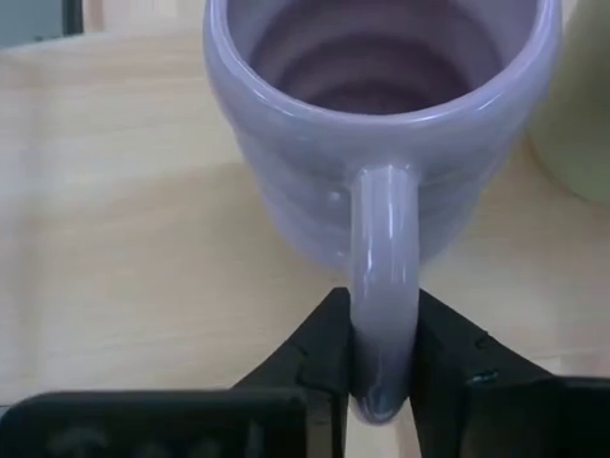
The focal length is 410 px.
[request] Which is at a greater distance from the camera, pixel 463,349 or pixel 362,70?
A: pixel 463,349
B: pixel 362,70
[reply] B
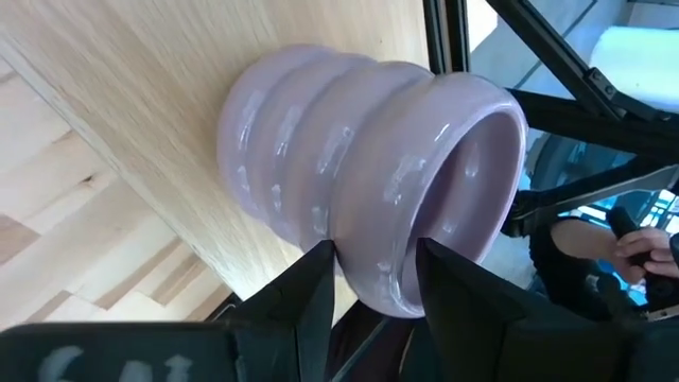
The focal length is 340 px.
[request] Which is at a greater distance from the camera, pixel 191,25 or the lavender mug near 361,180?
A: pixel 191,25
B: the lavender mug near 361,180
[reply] A
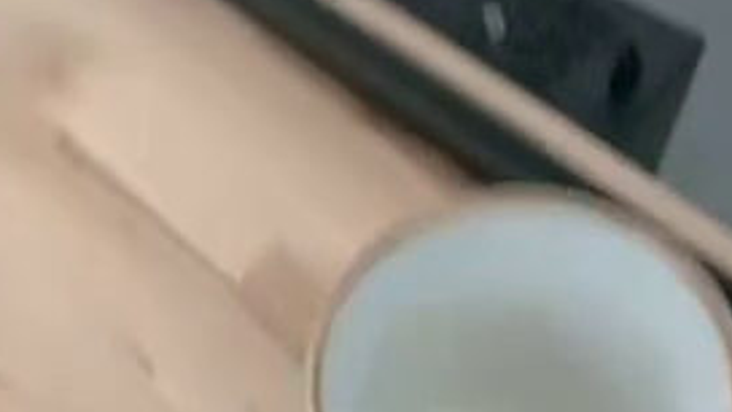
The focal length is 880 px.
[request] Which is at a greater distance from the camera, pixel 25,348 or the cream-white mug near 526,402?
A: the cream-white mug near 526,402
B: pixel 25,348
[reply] B
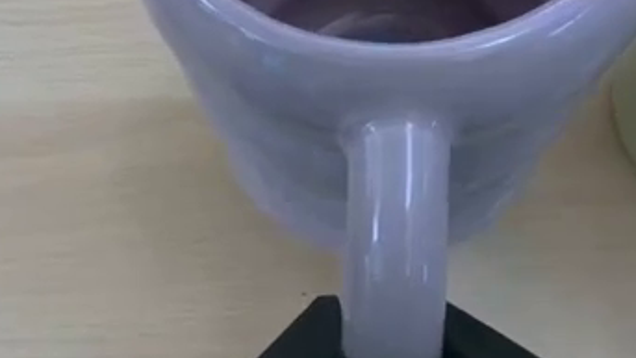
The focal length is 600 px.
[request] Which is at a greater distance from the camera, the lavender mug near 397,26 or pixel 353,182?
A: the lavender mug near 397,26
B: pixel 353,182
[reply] A
